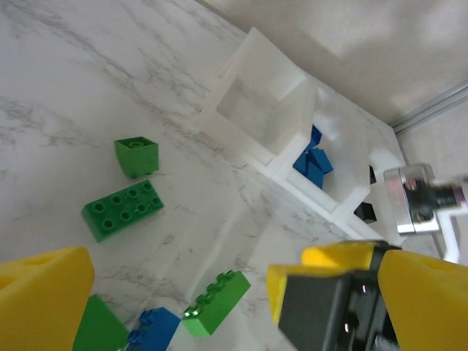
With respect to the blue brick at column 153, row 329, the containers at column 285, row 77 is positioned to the right in the frame.
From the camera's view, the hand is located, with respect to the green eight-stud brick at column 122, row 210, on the right.
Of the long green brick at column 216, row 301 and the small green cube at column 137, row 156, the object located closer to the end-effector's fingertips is the long green brick.
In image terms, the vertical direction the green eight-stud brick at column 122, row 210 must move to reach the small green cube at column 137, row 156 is up.
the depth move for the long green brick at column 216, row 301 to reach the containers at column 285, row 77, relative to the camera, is farther
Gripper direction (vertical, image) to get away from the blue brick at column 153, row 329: up.
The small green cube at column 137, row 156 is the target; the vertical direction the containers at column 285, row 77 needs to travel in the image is down.
